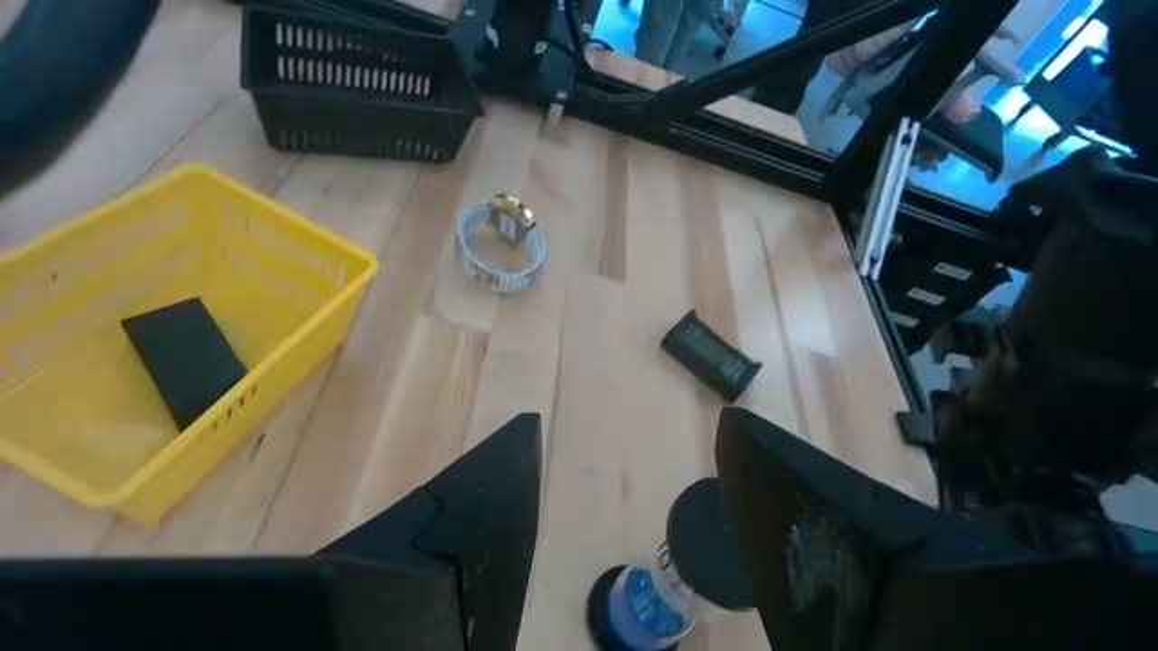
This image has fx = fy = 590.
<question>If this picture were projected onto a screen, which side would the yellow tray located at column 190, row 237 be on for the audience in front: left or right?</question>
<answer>Left</answer>
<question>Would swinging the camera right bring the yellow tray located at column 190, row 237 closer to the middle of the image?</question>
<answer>No</answer>
